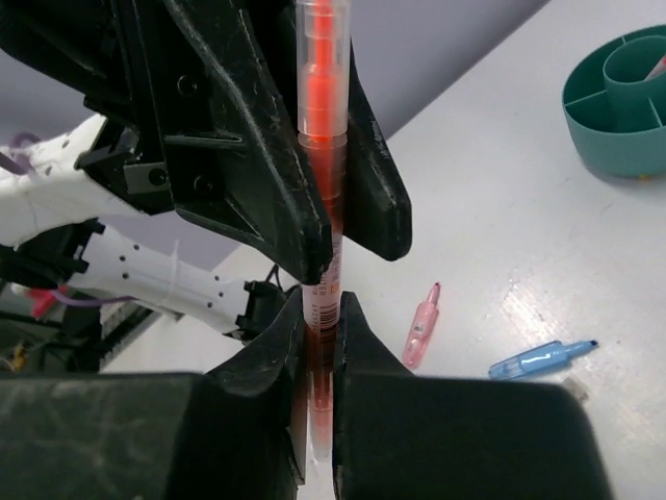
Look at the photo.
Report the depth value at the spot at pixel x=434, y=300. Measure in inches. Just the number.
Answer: 21.4
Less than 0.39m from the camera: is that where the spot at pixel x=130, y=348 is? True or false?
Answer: false
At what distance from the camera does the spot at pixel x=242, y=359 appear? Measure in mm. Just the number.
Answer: 83
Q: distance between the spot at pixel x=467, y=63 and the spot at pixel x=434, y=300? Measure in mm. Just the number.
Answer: 488
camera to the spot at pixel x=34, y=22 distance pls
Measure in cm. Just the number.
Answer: 16.7
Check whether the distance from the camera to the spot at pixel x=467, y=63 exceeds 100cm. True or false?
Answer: false
